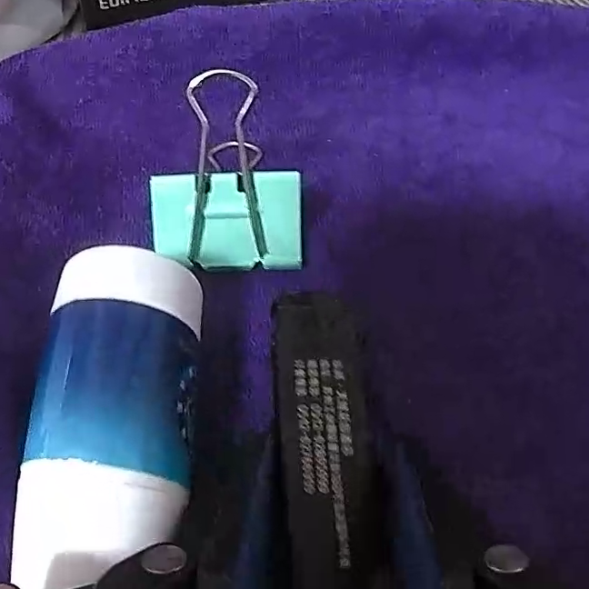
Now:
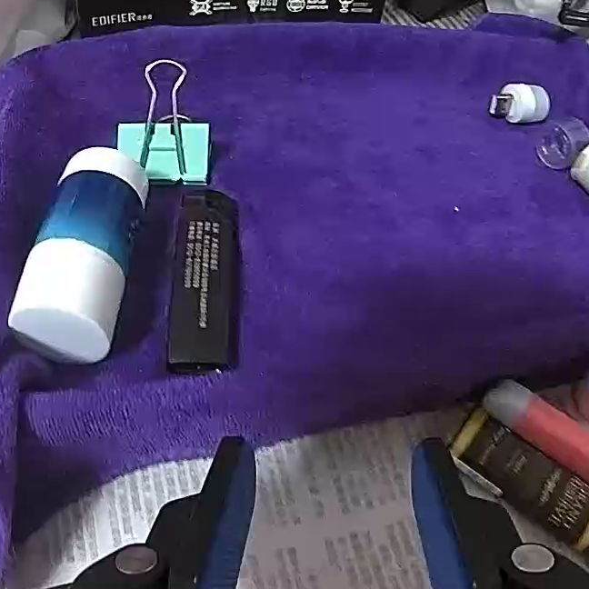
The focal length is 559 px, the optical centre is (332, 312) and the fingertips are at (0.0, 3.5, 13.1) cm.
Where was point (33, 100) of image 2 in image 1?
[13, 142]
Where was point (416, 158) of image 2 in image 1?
[586, 207]
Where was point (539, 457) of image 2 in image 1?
out of view
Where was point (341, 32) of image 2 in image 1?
[458, 11]
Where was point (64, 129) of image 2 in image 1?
[68, 185]
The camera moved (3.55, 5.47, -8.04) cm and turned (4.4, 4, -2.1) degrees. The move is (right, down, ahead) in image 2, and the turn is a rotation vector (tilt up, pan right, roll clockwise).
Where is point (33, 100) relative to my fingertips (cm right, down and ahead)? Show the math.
Same point in image 1: (13, 142)
Lens distortion: too large to triangulate
Estimated depth ≈ 21.8 cm
Right of the camera ≈ -13.9 cm
Down from the camera ≈ -9.8 cm
From the fingertips = (right, down, depth) − fingertips = (-13.9, -9.8, 21.8) − (0.0, 3.5, 13.1) = (-13.9, -13.3, 8.7) cm
Would closing now pinch that exact spot? no
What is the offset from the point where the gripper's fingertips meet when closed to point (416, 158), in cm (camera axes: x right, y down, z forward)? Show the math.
Same point in image 1: (586, 207)
Lens distortion: too large to triangulate
Estimated depth ≈ 26.6 cm
Right of the camera ≈ 4.1 cm
Down from the camera ≈ -7.6 cm
From the fingertips = (right, down, depth) − fingertips = (4.1, -7.6, 26.6) − (0.0, 3.5, 13.1) = (4.1, -11.1, 13.5) cm
Would closing now pinch that exact spot? no
